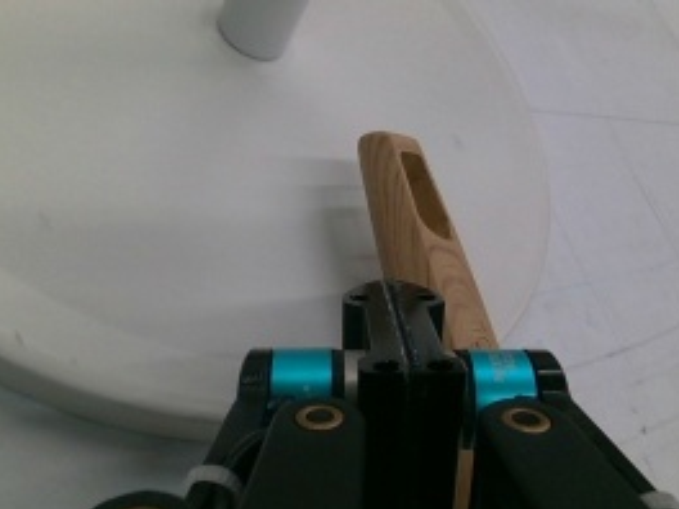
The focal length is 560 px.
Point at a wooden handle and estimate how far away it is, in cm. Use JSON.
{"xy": [423, 258], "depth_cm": 10.2}
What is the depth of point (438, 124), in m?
0.171
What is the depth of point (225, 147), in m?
0.128
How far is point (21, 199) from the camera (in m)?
0.102
